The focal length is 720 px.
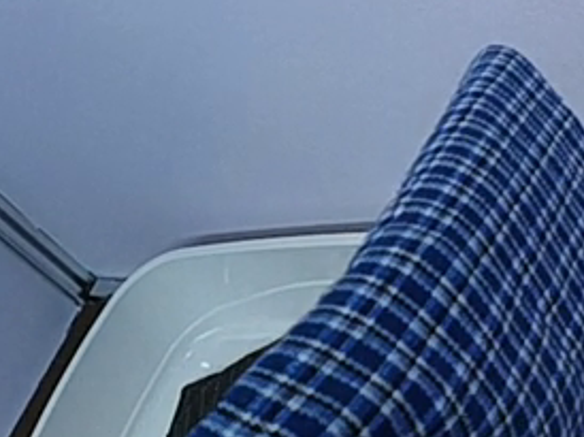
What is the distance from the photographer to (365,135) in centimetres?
40.0

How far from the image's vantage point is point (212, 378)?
52.2 cm

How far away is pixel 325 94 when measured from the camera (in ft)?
1.265

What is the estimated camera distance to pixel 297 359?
9.4cm

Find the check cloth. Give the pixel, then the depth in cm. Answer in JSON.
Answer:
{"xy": [467, 403], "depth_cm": 11.0}

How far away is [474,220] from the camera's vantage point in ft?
0.389

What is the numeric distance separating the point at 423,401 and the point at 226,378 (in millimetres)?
423

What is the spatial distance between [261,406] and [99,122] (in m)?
0.437

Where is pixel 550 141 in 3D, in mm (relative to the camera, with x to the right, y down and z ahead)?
(52, -14, 140)

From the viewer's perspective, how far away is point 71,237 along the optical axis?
69.9cm

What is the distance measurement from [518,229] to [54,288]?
0.703m

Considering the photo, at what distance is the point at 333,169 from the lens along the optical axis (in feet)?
1.436

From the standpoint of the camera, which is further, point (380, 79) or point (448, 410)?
point (380, 79)

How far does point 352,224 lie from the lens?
48.0 cm

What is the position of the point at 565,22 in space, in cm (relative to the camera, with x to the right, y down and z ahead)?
(12.0, -8.0, 29.0)

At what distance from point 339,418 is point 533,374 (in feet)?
0.161

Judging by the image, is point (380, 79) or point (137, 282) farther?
point (137, 282)

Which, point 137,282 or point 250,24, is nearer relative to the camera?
point 250,24
